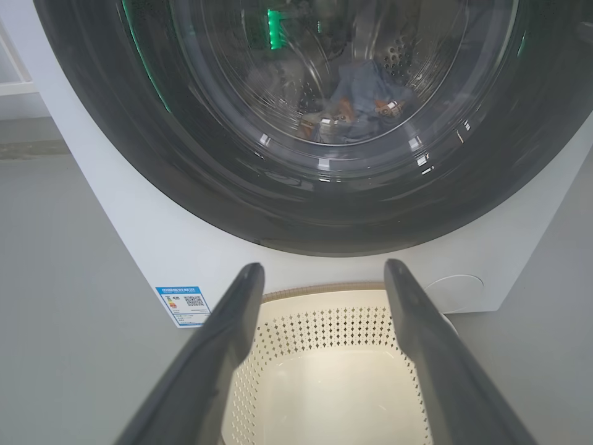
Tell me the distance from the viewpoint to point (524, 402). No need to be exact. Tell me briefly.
Looks like 0.39 meters.
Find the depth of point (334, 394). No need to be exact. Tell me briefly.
0.46 meters, roughly.
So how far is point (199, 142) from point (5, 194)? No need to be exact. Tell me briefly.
Looks like 0.92 meters.
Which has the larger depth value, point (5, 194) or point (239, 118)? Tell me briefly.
Looks like point (5, 194).
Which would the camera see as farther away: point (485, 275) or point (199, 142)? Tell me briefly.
The more distant is point (485, 275).
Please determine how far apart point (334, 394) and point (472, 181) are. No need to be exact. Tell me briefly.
Around 0.37 meters, point to point.
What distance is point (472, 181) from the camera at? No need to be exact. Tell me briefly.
Depth: 0.30 meters.
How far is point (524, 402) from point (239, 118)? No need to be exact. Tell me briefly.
approx 0.54 meters
